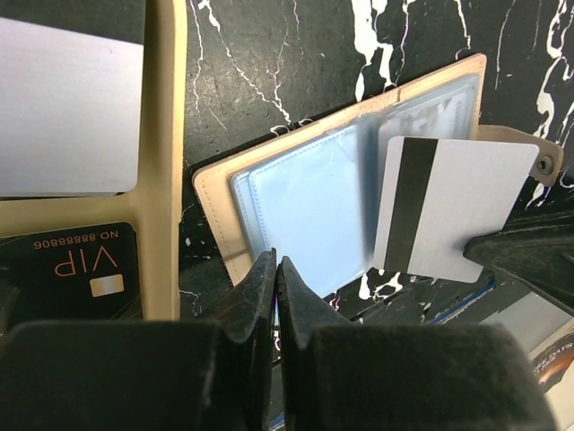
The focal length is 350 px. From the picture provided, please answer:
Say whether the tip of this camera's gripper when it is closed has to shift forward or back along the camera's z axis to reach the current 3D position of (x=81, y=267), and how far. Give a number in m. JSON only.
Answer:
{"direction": "back", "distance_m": 0.028}

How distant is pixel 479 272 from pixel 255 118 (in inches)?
5.30

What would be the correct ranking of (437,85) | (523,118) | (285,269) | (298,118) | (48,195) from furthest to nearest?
(523,118)
(437,85)
(298,118)
(285,269)
(48,195)

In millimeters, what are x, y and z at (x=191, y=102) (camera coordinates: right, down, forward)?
(-31, -40, 122)

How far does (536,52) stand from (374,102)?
119mm

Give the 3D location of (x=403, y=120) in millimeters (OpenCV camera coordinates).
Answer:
(56, -44, 160)

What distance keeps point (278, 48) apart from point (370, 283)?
160mm

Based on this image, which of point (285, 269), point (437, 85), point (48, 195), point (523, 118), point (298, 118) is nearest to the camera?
point (48, 195)

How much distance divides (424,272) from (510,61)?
0.125 meters

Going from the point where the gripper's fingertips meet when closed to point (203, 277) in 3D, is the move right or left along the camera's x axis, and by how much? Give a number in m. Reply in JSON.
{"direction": "left", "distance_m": 0.034}

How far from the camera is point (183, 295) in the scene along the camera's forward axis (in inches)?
6.36

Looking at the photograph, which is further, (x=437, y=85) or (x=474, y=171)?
(x=437, y=85)

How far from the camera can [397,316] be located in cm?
27.6

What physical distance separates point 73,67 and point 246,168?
73 millimetres

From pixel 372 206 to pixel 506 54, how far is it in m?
0.110

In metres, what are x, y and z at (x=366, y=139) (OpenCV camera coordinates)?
(0.038, -0.035, 0.156)

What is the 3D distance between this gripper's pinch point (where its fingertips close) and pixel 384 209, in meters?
0.058

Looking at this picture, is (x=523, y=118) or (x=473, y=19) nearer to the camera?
(x=473, y=19)

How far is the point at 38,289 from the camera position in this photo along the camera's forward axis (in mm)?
118

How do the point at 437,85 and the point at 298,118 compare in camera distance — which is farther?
the point at 437,85

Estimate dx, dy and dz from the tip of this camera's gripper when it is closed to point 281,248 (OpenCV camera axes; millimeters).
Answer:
(2, -5, 13)

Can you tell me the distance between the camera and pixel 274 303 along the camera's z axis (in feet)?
0.385

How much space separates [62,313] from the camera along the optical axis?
0.127m

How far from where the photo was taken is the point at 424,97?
0.162 m

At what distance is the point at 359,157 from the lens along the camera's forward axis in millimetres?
159

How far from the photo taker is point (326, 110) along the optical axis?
14.9 cm

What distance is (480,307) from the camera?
1.135 feet
